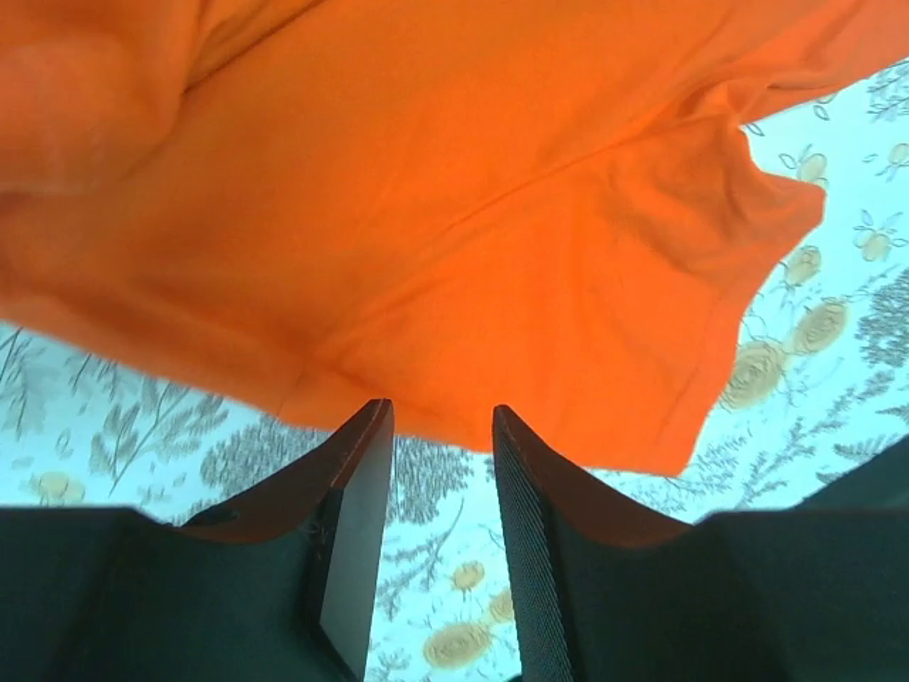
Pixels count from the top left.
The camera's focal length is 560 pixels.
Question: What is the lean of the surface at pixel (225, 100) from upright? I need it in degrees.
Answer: 86

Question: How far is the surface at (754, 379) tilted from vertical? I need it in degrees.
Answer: 90

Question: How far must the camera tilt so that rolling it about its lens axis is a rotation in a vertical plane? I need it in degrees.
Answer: 60

